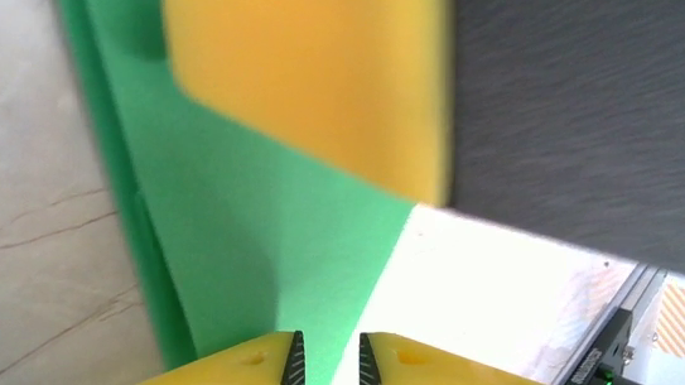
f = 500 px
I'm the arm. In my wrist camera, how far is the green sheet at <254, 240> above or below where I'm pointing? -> up 1.7 cm
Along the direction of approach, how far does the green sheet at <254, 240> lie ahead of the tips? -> 1.3 cm
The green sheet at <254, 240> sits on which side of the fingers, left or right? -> left
